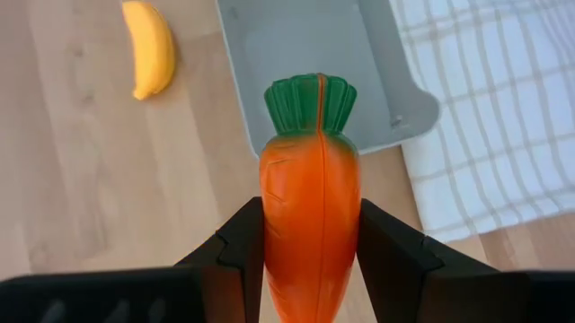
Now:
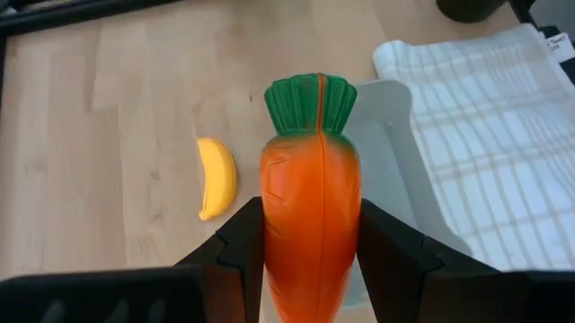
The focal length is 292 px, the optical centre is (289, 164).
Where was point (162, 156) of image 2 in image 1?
[84, 31]
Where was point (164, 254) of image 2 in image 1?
[99, 142]
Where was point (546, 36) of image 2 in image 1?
out of view
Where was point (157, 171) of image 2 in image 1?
[80, 50]
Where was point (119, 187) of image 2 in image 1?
[35, 70]
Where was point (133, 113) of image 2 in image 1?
out of view
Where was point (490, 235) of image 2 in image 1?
[463, 106]
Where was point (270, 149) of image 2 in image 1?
moved
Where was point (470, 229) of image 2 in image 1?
[441, 99]
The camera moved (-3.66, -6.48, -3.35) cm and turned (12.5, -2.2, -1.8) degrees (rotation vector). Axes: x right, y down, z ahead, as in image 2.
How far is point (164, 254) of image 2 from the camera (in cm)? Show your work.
In image 1: (99, 142)
Lens distortion: small
Corrected for the turn = (99, 142) rotated by (-12.5, 2.2, 1.8) degrees = (113, 200)
Disparity in y = 200 - 254 = -54 px
Pixels from centre = 200 - 164 = 36 px
Depth = (focal length * move down - pixels from centre * move ahead) / disparity = (292 * (-6.48) - 36 * (-3.35)) / (-54) = (-1892.16 - (-120.6)) / (-54) = -1771.56 / (-54) = 32.8 cm
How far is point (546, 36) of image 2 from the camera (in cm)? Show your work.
In image 1: out of view, so can't triangulate
Depth by eye ≈ 38.1 cm
